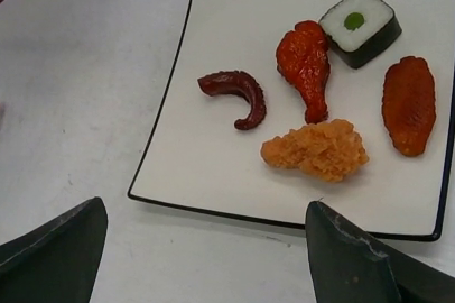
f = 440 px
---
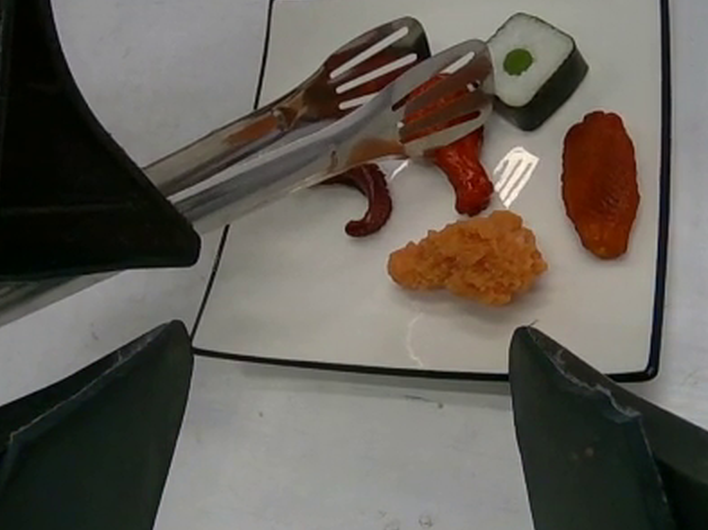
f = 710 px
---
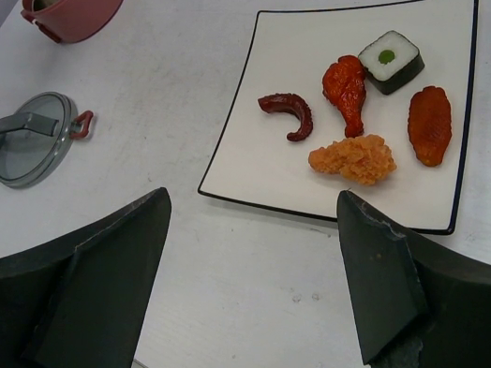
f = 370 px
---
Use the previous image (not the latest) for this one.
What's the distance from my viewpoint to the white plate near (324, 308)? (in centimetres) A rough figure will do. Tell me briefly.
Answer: Estimated at 34 cm.
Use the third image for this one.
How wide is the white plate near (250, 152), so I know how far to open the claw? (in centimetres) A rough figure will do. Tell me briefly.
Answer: About 22 cm, judging by the image.
